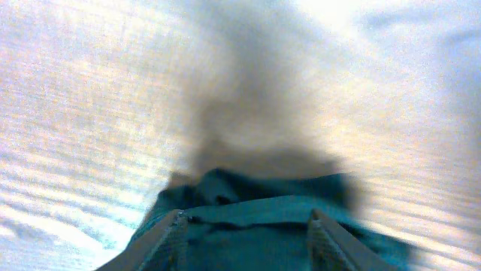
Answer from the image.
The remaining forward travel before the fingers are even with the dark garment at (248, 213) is 8 cm.
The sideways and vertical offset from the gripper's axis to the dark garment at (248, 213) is 1 cm right and 7 cm down.
